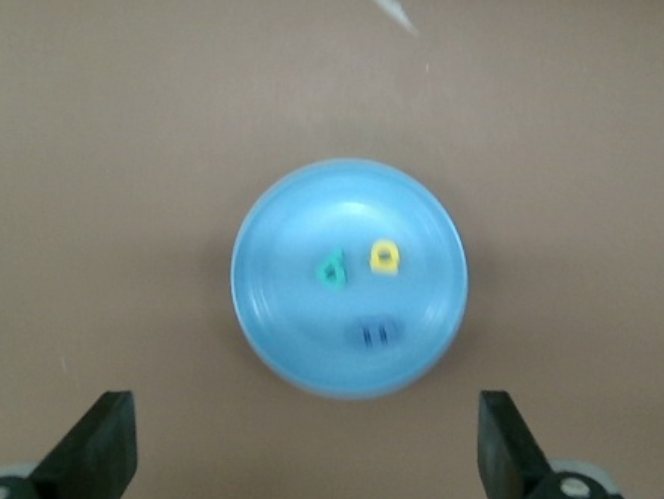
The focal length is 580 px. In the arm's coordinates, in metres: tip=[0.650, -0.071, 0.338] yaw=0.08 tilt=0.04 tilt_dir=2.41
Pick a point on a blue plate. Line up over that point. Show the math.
Blue plate: at (346, 328)
Spot straight below the gripper: (345, 232)
Offset right in the picture ≈ -0.001 m
Offset up in the picture ≈ -0.084 m
Picture right, in the arm's axes = (cos(yaw), sin(yaw)) = (cos(0.08), sin(0.08)) = (0.997, 0.080)
Picture up, in the arm's axes = (-sin(yaw), cos(yaw)) = (-0.080, 0.997)
Move = offset right × picture right + offset up × picture up = -0.001 × (0.997, 0.080) + (-0.084) × (-0.080, 0.997) = (0.006, -0.084) m
New position = tip + move = (0.650, -0.071) + (0.006, -0.084) = (0.656, -0.155) m
Distance to move = √(0.006² + (-0.084)²) = 0.084 m
Lined up before moving (within 0.02 m)? 0.084 ≥ 0.02, so no
